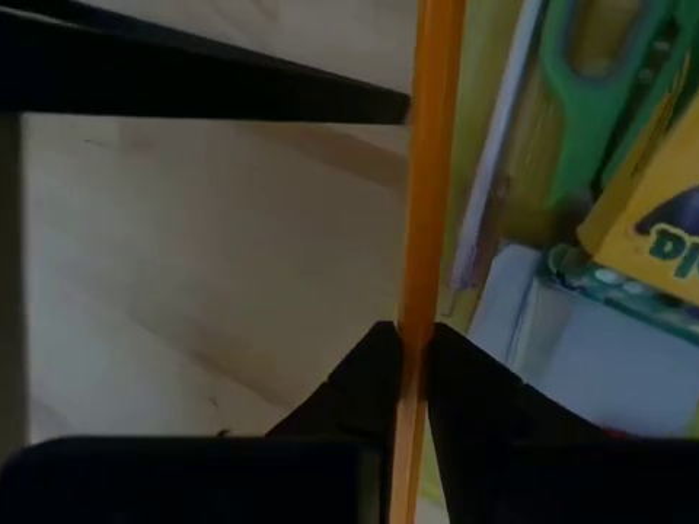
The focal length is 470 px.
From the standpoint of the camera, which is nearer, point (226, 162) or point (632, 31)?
point (632, 31)

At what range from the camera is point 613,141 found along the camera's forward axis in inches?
5.44

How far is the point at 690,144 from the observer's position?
4.18 inches

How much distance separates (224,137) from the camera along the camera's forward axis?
218 mm

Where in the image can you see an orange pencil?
(421, 175)

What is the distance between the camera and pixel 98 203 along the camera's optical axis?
266mm

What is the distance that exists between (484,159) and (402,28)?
0.06 metres

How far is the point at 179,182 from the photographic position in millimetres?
237

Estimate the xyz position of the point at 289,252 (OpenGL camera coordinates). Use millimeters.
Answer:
(-27, 4, -217)

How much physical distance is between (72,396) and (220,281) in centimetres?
16.6

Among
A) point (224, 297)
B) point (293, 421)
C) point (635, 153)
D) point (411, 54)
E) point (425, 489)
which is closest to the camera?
point (293, 421)

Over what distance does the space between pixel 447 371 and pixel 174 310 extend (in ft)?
0.69

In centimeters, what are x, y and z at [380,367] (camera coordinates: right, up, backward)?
(0.5, -1.8, -7.9)

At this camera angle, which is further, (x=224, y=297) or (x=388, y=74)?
(x=224, y=297)

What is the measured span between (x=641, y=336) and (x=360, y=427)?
135mm

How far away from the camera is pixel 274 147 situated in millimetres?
208

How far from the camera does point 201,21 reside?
0.21 m

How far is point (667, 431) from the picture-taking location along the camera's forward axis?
158 mm
